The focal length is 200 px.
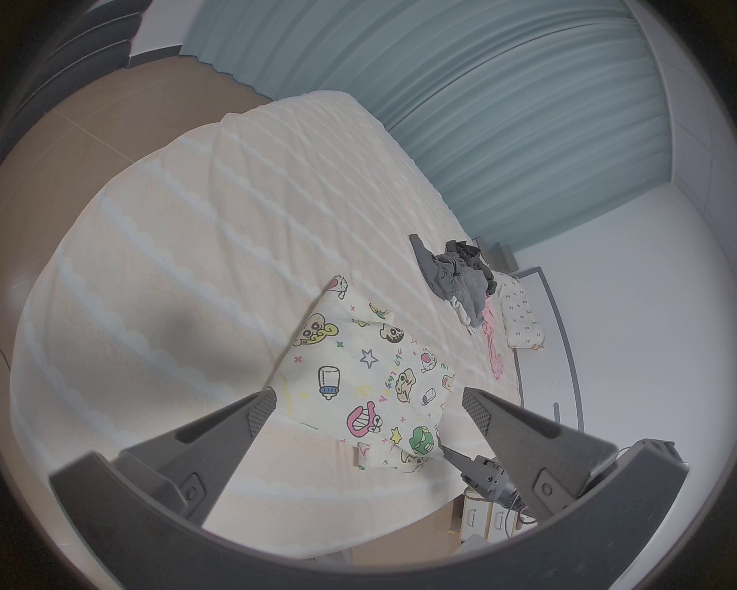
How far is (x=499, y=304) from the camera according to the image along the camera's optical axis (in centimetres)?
131.6

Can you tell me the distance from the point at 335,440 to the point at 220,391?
139 millimetres

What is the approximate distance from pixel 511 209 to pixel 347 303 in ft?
6.08

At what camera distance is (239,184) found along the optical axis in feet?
0.73

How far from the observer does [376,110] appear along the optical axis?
0.97 m

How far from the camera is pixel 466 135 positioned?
1011mm

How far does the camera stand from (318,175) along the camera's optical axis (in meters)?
0.35

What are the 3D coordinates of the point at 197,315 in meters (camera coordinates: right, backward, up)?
(-0.159, -0.152, -0.020)

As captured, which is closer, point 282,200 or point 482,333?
point 282,200

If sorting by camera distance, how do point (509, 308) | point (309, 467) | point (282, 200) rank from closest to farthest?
point (309, 467), point (282, 200), point (509, 308)

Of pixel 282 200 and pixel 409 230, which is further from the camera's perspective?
pixel 409 230

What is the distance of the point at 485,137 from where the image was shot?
3.242 feet

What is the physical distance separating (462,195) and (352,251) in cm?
150.1

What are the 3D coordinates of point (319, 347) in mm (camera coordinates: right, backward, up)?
(-49, -198, -54)

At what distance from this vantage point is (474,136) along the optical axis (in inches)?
39.34

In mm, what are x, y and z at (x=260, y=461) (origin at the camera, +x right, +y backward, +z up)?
(-101, -140, -157)

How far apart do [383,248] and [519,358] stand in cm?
157.7

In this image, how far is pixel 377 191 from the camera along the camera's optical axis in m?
0.50

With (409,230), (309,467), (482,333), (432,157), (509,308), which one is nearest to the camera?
(309,467)

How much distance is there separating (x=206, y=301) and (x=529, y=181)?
6.389ft

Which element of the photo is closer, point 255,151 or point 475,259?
point 255,151

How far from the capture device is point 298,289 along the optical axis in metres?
0.25

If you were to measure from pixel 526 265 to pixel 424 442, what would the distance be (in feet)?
6.82
